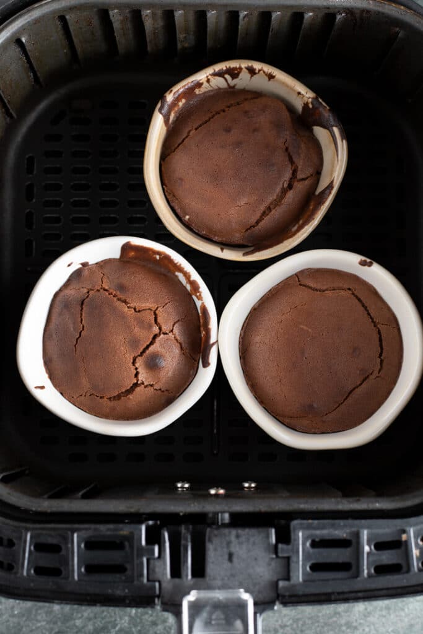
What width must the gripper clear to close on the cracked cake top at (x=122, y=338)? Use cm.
7.8
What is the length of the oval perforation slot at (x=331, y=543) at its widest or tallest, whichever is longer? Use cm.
1.8
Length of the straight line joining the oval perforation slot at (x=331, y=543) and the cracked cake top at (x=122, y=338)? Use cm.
13.1
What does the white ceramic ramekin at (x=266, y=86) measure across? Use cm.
9.5
